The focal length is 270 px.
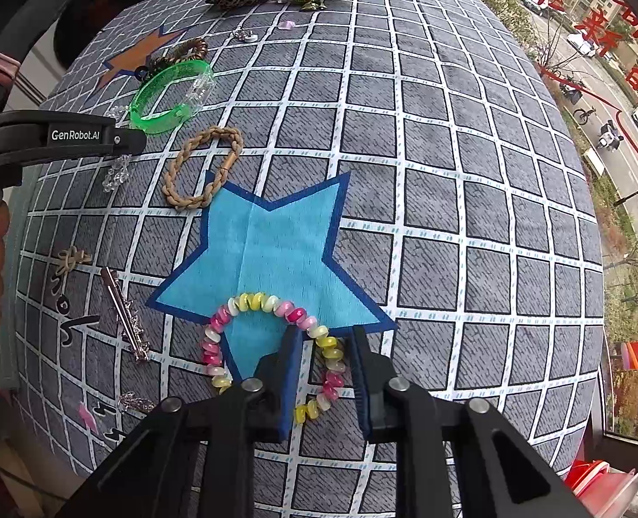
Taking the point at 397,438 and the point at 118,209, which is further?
the point at 118,209

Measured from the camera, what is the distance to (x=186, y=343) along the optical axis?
0.129 meters

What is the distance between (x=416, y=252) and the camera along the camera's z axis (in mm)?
137

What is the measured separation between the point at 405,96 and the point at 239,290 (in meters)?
0.175

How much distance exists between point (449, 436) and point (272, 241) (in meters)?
0.120

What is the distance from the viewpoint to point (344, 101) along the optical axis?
0.162 metres

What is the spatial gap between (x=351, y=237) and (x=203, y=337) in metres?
0.096

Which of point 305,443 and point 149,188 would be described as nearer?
point 305,443

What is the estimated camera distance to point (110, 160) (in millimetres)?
161

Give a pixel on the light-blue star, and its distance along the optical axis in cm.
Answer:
[270,249], 14.0 cm

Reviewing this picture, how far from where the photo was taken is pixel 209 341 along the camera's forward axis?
0.413 feet

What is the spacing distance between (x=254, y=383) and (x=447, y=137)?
18.0 cm

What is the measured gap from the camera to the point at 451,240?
0.138 meters

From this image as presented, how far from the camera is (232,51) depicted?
183 mm

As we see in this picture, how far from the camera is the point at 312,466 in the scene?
0.112 m

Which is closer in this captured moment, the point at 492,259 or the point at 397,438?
the point at 397,438

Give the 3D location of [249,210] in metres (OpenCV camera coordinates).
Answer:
(-0.039, -0.027, 0.144)

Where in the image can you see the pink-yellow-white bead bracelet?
(226, 319)

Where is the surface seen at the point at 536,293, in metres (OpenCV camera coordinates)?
(0.140, 0.021, 0.130)
